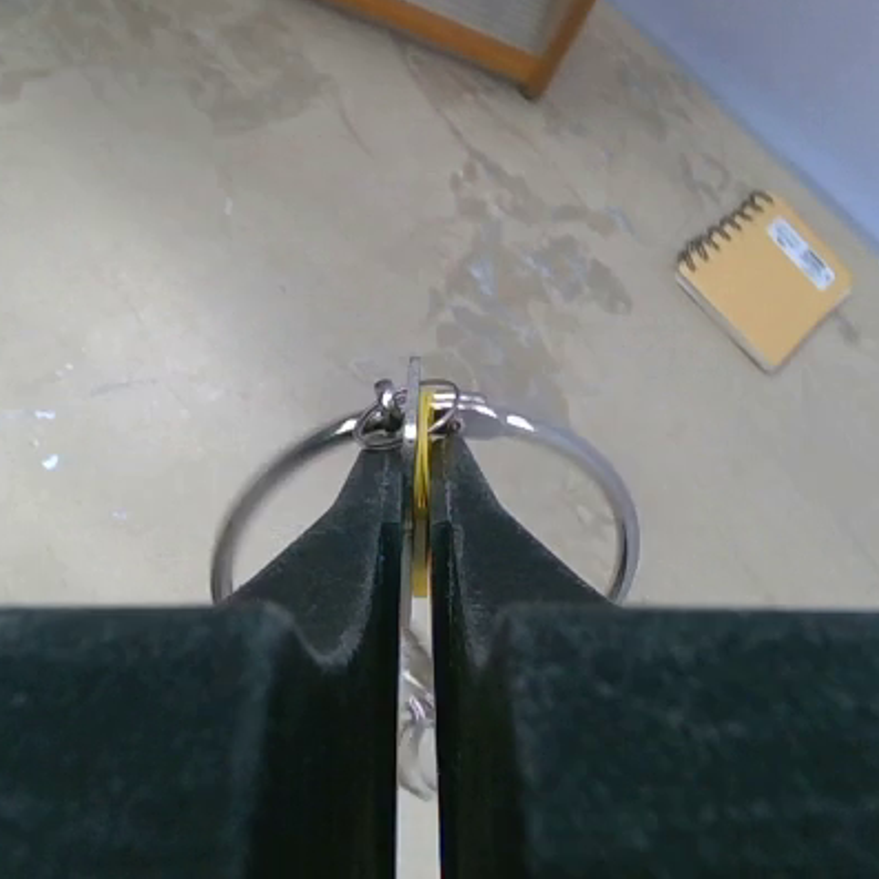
How far is it from the small orange notebook at pixel x=760, y=271 over to the small coil at pixel x=698, y=249? No need to be exact.
about 4 cm
From this vantage point, how far off is the small orange notebook? No need to be exact.
about 52 cm
Is the small orange notebook more than 4 cm in width? Write 1 for yes and 0 for no.
1
